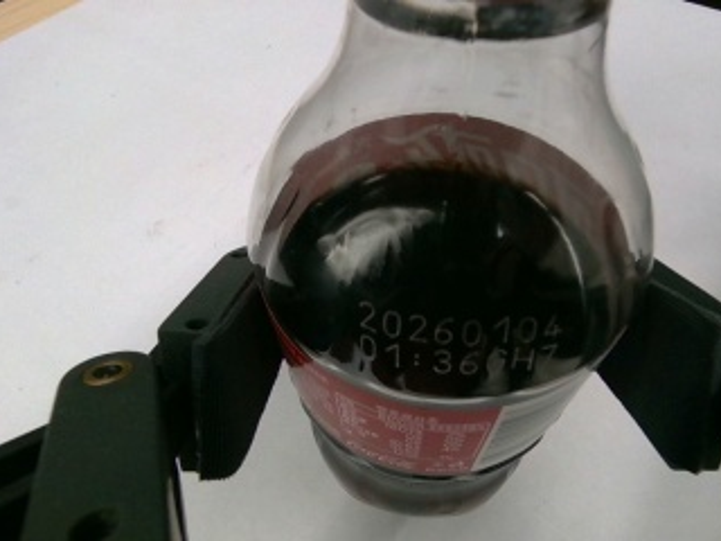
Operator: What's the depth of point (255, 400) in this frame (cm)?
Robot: 9.2 centimetres
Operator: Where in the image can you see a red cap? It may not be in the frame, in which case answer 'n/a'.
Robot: n/a
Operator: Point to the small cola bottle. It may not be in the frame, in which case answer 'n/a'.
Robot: (451, 280)
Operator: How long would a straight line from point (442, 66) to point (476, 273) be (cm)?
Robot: 2.7 centimetres
